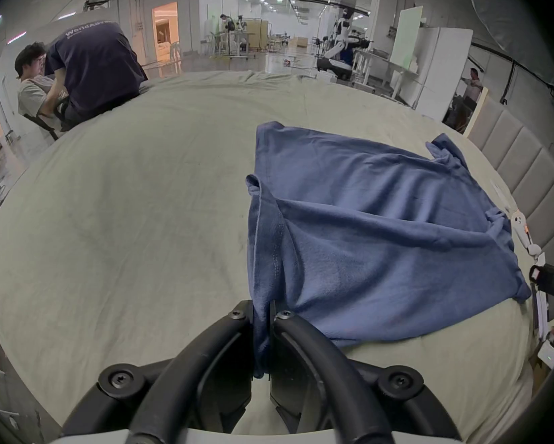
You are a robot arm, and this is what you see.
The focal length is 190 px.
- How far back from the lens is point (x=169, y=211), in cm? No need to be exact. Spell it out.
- twenty centimetres
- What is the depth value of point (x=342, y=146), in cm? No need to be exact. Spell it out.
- thirty-one centimetres
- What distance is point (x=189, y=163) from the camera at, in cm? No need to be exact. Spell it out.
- twenty-five centimetres
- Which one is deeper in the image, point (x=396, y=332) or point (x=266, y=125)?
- point (x=266, y=125)
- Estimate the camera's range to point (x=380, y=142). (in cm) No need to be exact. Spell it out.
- thirty-seven centimetres
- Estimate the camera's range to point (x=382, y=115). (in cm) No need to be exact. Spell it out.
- fifty centimetres
